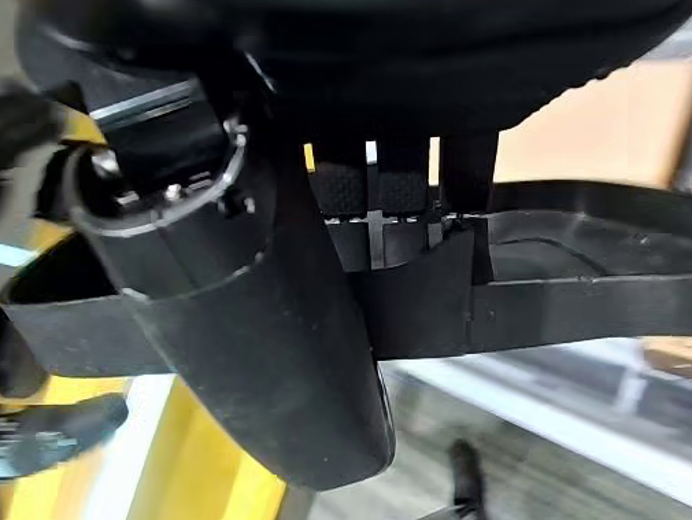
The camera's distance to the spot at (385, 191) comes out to 11 cm.
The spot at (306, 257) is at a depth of 7 cm.
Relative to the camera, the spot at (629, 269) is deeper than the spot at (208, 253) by 11 cm.
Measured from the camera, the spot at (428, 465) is 85 cm away.
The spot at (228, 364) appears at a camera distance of 7 cm.
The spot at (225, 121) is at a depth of 6 cm.
